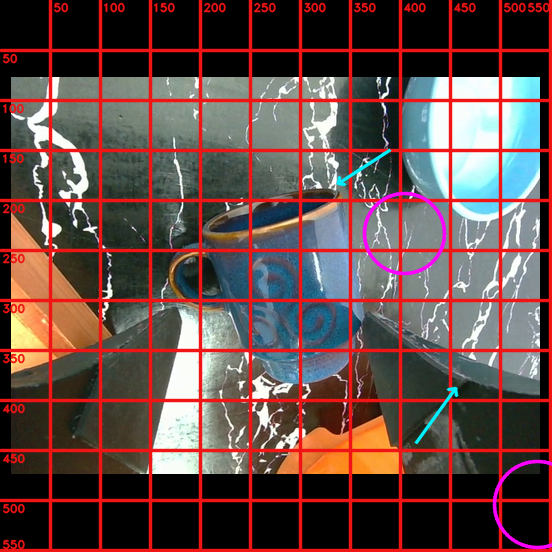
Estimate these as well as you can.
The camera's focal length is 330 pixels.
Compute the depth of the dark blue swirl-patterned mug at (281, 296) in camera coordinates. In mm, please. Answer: 125 mm.
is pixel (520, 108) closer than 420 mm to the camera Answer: Yes.
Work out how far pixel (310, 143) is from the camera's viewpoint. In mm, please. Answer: 183 mm.
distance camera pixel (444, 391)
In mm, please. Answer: 79 mm.
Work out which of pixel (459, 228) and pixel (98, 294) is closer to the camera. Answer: Pixel (98, 294).
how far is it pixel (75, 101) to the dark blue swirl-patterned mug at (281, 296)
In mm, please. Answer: 117 mm.
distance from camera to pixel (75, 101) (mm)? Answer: 134 mm.
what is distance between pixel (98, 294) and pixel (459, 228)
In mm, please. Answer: 257 mm.
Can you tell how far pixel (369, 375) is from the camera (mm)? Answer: 251 mm.
